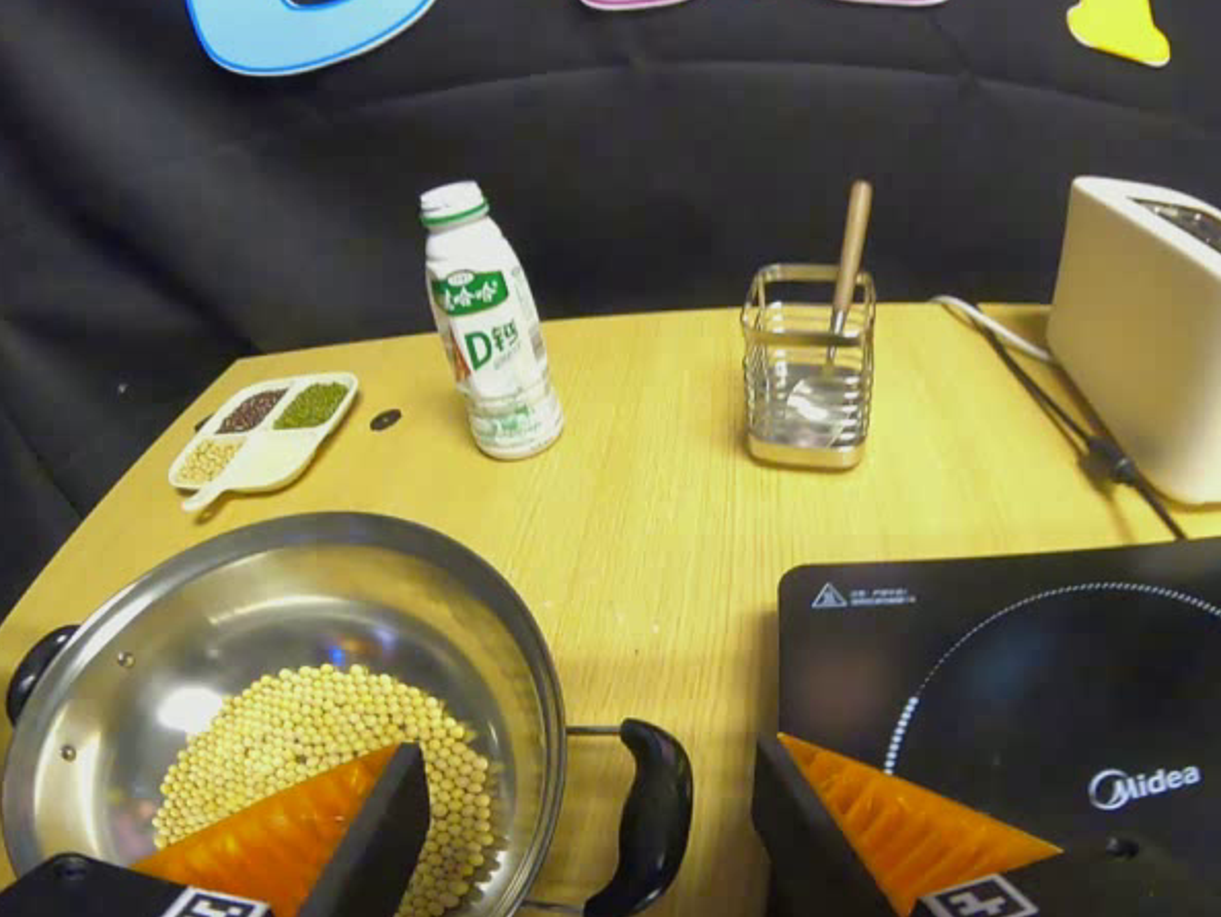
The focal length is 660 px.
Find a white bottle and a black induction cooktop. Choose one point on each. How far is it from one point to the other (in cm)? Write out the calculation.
White bottle: at (492, 321), depth: about 40.5 cm
Black induction cooktop: at (1076, 720), depth: about 19.6 cm
Offset across the image: about 34.5 cm
Depth offset = 40.5 - 19.6 = 20.9 cm
Total distance = sqrt(offset across the image^2 + depth offset^2) = sqrt(34.5^2 + 20.9^2) = 40.3 cm
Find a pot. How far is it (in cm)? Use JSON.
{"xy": [253, 615], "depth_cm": 33.5}
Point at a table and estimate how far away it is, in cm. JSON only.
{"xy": [662, 537], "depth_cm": 39.6}
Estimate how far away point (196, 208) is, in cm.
63.5
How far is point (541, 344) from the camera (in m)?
0.445
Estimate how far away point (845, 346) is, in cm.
34.7
